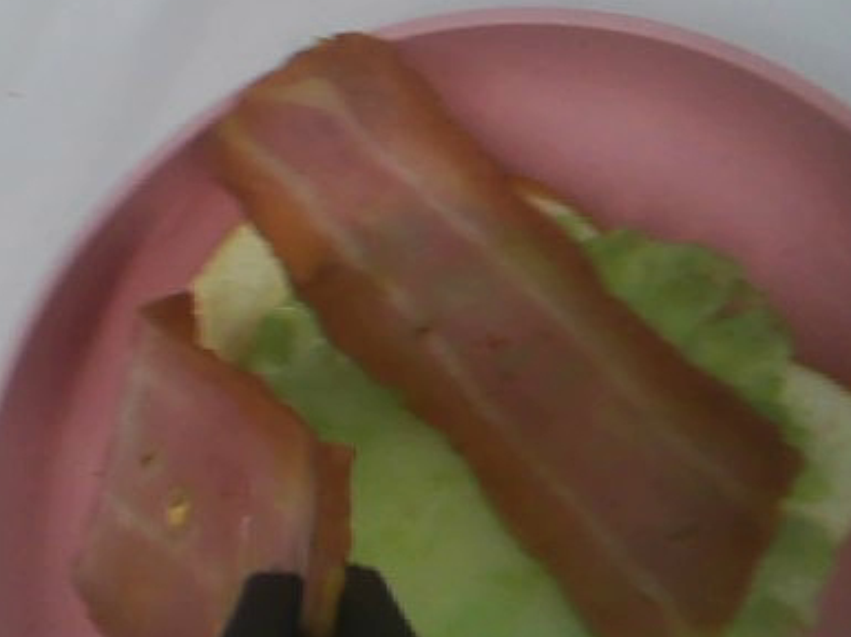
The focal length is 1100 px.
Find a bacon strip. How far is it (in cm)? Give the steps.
Position in the image: (631, 472)
Endpoints: (247, 91), (745, 590)
Apparent size = sqrt((745 - 247)**2 + (590 - 91)**2) = 705 px
True size ~ 13.0 cm
Distance from the camera = focal length * true size / apparent size = 1100 * 13.0 / 705 = 20.3 cm
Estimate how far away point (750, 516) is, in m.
0.199
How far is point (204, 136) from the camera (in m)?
0.216
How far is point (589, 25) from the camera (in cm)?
21.2
